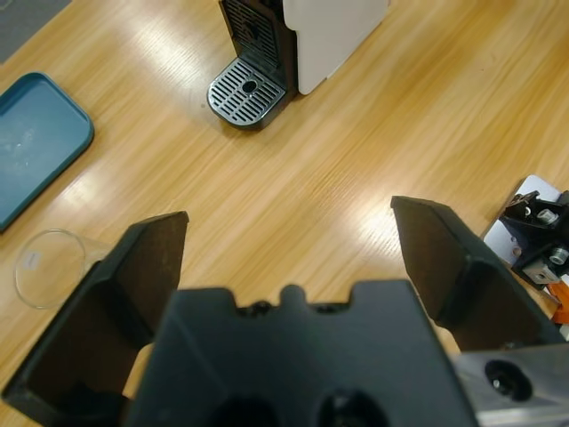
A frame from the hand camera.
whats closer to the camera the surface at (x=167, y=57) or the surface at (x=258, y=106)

The surface at (x=258, y=106)

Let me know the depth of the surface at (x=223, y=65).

0.361 meters

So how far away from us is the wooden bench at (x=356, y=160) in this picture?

0.326 meters

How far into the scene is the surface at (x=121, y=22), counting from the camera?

0.383 meters

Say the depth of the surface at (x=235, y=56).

0.364 meters

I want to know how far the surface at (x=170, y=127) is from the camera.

0.345 meters

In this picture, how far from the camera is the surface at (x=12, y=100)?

0.359 meters

